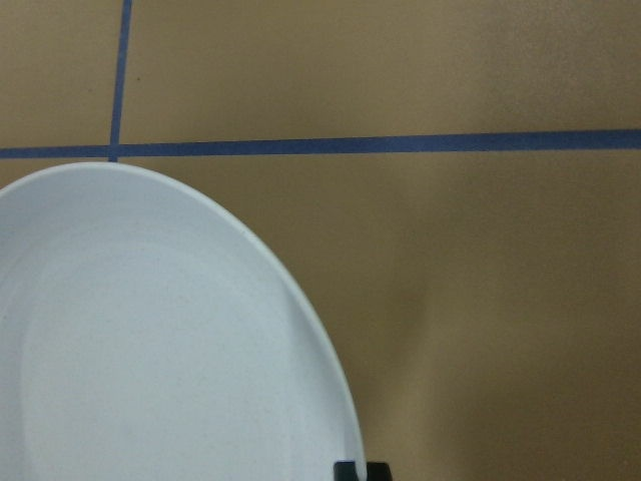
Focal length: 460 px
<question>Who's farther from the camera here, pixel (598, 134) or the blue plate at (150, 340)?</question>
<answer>pixel (598, 134)</answer>
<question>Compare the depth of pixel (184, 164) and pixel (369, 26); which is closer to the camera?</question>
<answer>pixel (369, 26)</answer>
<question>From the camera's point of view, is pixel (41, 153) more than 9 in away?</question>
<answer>yes</answer>
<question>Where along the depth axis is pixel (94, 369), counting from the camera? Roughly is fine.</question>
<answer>8 in</answer>
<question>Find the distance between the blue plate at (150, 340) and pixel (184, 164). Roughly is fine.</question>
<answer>7 in</answer>
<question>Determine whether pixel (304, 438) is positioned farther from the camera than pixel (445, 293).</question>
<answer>no</answer>
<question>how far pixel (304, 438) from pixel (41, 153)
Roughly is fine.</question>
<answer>14 in</answer>
